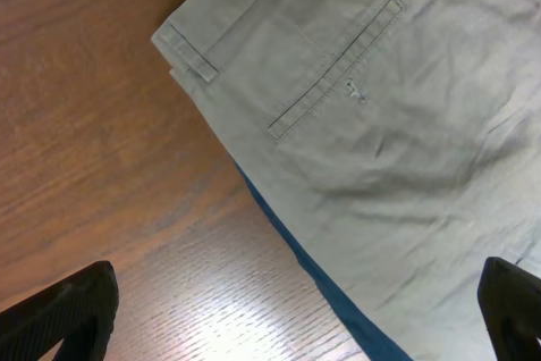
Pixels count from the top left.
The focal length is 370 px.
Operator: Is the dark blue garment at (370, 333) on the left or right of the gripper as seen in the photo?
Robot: right
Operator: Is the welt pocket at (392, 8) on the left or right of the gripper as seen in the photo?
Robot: right
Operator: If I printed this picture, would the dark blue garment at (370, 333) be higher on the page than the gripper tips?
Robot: no
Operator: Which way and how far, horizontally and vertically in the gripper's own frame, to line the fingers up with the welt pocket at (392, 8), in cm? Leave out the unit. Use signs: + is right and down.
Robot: 7.1, -5.7
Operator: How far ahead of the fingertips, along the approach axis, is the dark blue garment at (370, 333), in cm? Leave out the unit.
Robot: 14.6
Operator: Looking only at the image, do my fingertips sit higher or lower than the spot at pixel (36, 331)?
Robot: higher
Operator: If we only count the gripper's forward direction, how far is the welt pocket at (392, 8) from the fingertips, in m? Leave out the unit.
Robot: 0.220
